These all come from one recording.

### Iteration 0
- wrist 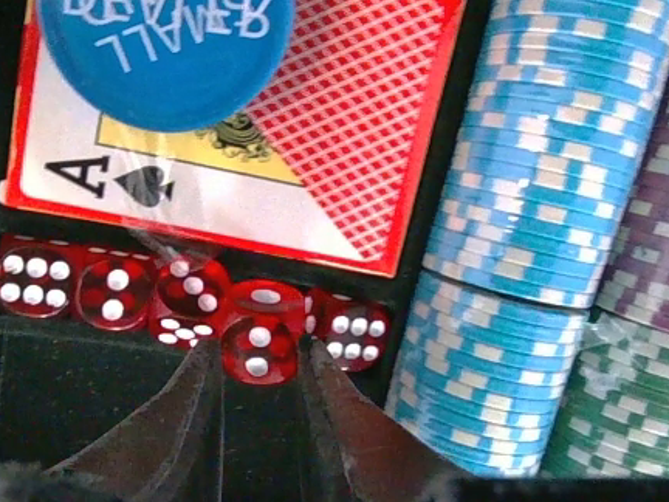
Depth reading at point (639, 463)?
16.2 cm

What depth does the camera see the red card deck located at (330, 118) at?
15.0 cm

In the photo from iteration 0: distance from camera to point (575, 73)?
13.9 cm


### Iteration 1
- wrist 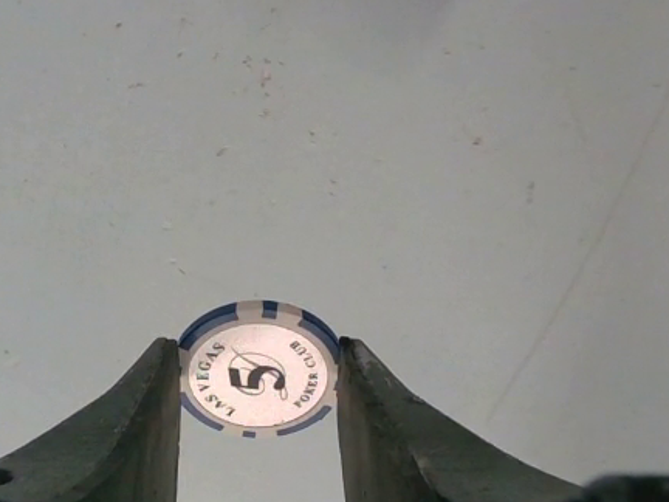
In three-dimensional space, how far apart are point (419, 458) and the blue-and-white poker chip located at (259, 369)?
7.4 cm

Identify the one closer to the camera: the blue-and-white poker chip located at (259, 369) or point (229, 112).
the blue-and-white poker chip located at (259, 369)

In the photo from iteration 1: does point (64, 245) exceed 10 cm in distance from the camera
yes

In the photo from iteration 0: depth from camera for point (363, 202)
15.5 cm

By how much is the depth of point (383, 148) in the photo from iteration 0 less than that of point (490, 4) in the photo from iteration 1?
6.7 cm

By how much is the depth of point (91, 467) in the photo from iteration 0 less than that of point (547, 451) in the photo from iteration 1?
20.1 cm

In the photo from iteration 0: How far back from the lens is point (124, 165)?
14.3 cm

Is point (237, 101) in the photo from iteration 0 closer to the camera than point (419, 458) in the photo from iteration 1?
no

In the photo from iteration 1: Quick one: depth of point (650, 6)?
22.3 cm

